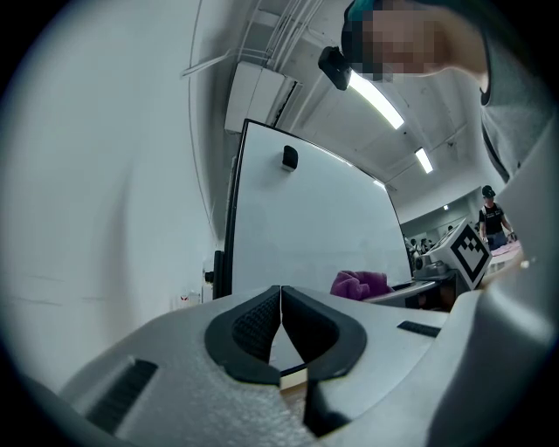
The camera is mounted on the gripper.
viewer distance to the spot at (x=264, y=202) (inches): 14.7
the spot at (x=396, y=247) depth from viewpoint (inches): 25.7
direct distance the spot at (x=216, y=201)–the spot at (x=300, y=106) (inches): 125.6
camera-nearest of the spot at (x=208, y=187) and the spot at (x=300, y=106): spot at (x=300, y=106)
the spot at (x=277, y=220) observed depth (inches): 14.5
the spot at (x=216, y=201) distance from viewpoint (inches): 142.6
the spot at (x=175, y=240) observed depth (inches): 35.4
